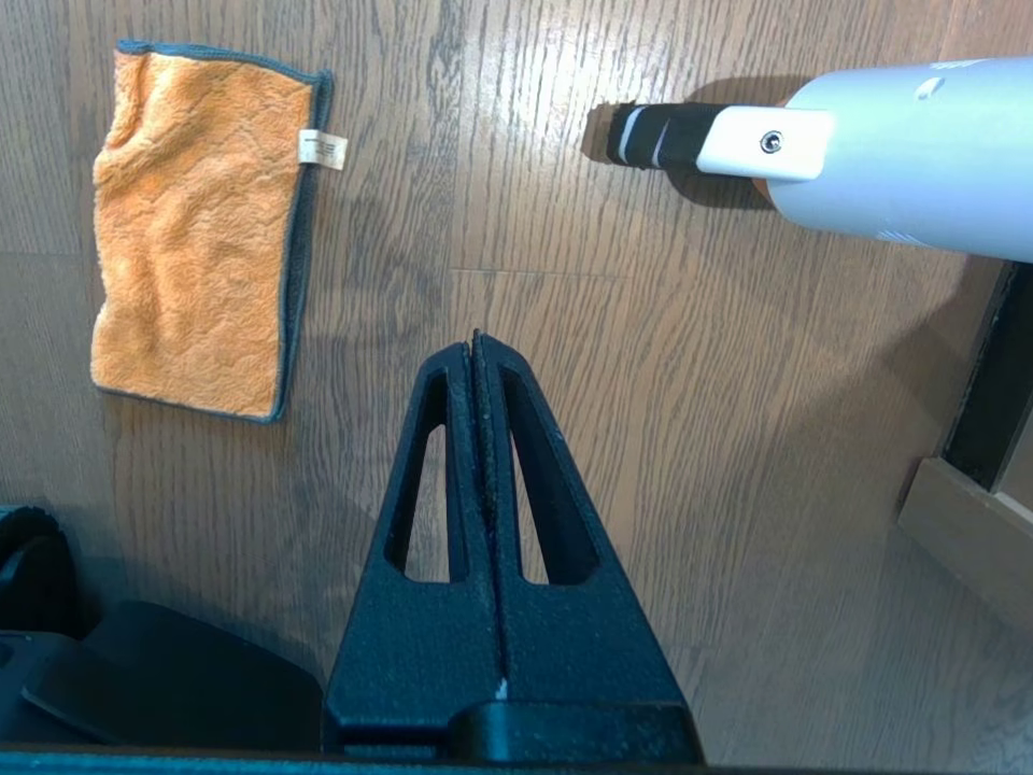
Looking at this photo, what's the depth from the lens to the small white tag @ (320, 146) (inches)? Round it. About 17 in
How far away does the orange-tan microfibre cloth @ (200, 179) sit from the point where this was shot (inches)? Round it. About 17 in
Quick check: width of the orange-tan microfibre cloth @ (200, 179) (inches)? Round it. About 6 in
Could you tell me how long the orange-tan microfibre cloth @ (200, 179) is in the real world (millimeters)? About 238 mm
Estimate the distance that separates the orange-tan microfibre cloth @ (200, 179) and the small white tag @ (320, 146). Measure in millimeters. About 80 mm
